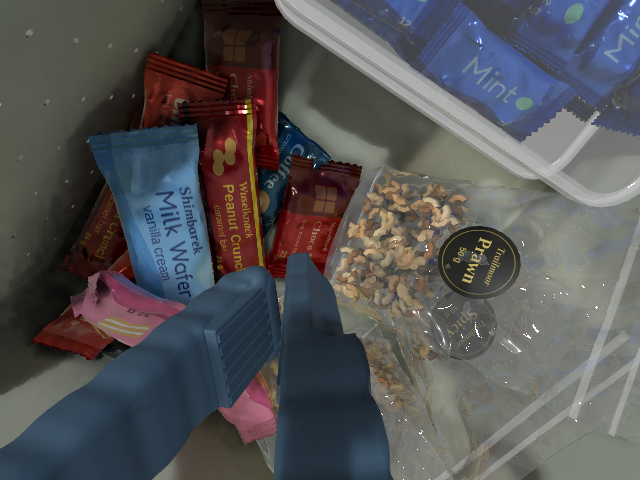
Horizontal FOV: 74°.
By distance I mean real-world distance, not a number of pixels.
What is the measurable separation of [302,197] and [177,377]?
0.157 metres

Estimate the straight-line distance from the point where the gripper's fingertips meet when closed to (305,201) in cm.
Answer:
8.7

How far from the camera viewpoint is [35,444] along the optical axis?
0.092m

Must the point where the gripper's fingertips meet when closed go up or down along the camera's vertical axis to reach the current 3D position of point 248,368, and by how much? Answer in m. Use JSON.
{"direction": "down", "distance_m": 0.024}

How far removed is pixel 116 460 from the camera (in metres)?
0.103

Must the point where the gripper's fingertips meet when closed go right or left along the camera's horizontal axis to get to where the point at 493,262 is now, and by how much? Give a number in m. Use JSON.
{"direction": "right", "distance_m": 0.104}

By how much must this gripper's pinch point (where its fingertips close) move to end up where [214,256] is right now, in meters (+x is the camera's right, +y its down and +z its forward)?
(-0.054, -0.012, 0.076)

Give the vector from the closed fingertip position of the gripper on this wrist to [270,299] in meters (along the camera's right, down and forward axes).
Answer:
(-0.006, 0.000, -0.027)

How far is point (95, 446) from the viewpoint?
0.097m

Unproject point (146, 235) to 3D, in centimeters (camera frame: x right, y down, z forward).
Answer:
(-9.3, -0.2, 22.5)

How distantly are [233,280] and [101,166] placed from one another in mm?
101

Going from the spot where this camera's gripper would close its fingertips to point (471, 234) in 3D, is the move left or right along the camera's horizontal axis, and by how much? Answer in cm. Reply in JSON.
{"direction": "right", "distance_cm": 9.6}

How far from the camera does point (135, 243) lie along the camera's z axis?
225mm

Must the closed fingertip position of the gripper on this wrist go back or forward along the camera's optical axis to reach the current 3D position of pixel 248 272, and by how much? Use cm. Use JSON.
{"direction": "back", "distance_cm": 2.9}

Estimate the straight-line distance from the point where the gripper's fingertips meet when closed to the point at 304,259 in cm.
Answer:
2.2

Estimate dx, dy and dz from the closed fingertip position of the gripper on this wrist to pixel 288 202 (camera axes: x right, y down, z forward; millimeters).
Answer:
(-6, -46, 72)

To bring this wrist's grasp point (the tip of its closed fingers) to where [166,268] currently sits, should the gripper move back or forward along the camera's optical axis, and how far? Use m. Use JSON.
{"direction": "forward", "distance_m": 0.045}

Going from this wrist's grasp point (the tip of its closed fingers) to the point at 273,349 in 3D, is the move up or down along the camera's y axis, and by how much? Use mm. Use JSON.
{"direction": "down", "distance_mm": 22}

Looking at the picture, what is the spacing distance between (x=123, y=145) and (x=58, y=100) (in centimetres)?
3.8

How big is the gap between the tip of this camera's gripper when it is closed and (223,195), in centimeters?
8.2
